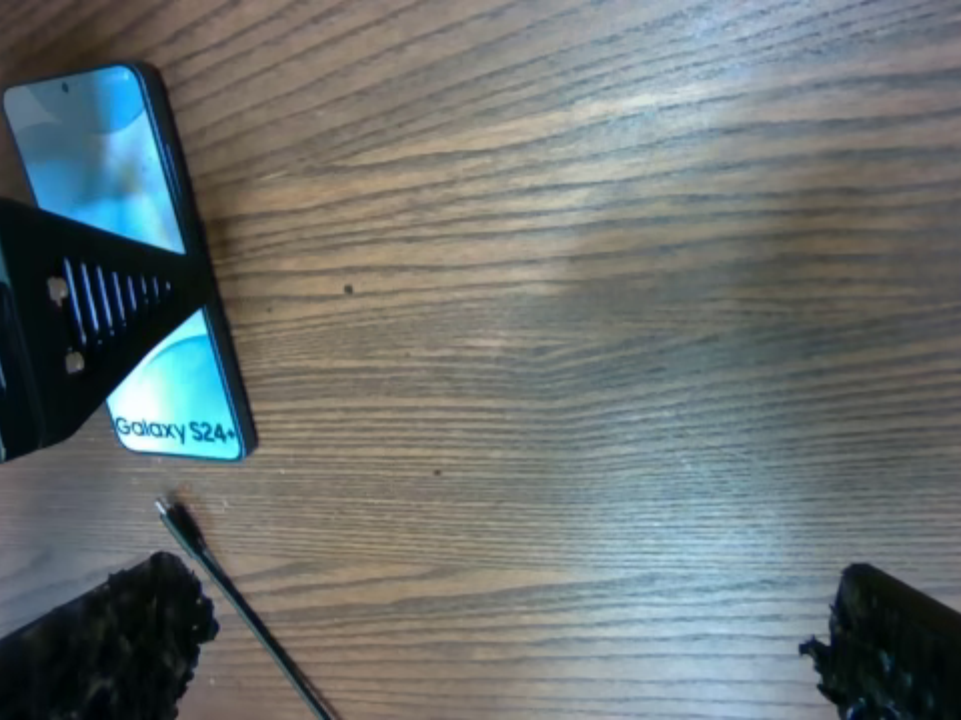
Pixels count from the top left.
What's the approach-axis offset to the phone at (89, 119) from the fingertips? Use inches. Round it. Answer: ~7 in
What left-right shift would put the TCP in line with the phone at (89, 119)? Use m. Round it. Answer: 0.16 m left
